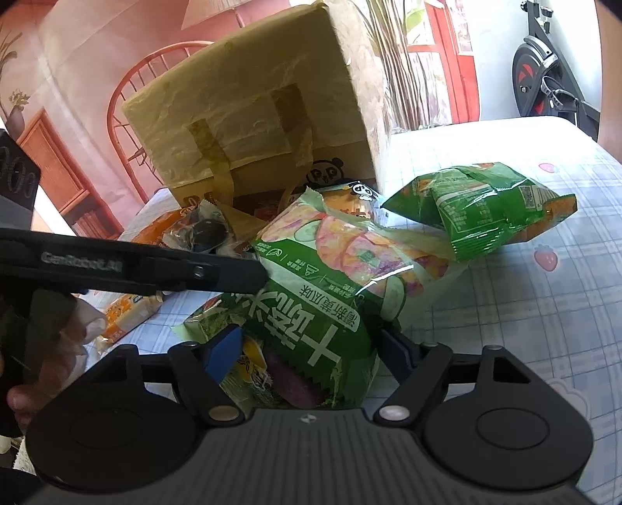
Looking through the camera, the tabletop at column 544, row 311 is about 6.3 inches away.
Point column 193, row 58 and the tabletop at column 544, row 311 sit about 14.8 inches from each other.
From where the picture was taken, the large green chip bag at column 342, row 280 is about 5.4 inches away.
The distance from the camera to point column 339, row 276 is 5.5 inches.
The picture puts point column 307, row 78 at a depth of 8.5 inches.
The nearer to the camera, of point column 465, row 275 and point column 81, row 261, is point column 81, row 261.
